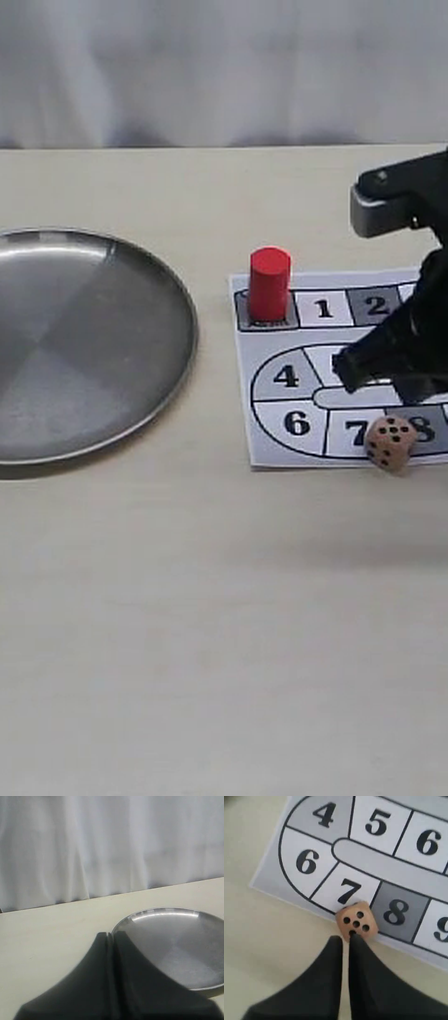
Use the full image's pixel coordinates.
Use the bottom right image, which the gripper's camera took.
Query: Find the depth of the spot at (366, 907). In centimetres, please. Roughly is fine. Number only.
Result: 18
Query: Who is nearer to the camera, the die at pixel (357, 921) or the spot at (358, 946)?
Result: spot at (358, 946)
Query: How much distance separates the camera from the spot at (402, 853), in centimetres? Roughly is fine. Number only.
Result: 20
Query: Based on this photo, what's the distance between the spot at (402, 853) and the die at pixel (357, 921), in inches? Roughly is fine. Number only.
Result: 3
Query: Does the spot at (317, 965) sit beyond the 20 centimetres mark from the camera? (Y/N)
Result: N
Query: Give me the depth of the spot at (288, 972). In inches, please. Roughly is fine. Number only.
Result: 8
